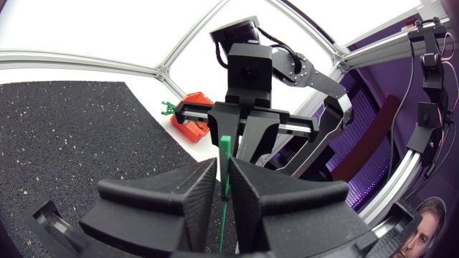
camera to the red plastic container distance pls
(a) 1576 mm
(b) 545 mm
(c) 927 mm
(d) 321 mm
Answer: b
